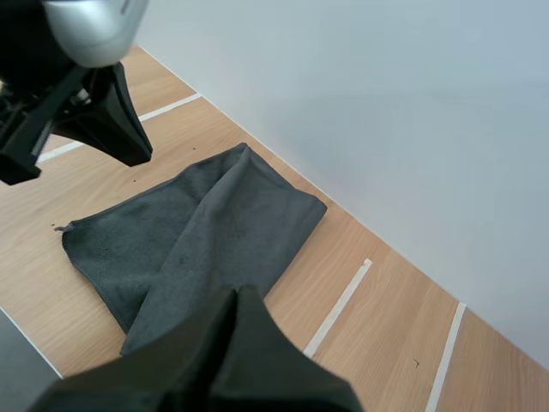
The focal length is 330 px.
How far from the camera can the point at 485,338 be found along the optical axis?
1.689ft

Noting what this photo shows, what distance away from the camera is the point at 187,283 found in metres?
0.376

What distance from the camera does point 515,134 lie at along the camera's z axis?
1.241 feet

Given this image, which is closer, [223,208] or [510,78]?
[510,78]

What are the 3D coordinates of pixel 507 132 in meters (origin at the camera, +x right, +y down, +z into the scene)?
(0.267, -0.089, 0.382)

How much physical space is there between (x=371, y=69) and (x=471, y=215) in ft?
0.798

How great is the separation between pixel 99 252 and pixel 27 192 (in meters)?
0.129

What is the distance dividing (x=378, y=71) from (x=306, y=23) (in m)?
0.122

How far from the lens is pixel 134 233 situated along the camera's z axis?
42.9cm

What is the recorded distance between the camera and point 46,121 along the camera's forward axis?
17.5 centimetres

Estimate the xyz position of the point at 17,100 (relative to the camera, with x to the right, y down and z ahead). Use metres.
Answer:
(-0.147, -0.061, 0.186)

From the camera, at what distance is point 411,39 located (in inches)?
15.43

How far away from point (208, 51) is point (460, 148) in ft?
1.463

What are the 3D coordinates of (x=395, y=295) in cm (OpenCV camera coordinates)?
(18.0, 13.4, 51.1)

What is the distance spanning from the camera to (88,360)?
0.334 m

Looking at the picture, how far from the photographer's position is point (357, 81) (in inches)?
18.00

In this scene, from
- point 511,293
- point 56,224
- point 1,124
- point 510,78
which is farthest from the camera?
point 511,293

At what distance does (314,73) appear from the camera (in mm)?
490

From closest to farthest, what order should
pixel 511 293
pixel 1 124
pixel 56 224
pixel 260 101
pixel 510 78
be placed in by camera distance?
pixel 1 124 → pixel 510 78 → pixel 56 224 → pixel 511 293 → pixel 260 101

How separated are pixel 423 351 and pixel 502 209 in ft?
0.731

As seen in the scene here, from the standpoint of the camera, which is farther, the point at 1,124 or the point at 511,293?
the point at 511,293

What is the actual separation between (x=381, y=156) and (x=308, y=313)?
25.2cm

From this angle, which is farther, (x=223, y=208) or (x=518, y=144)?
(x=223, y=208)
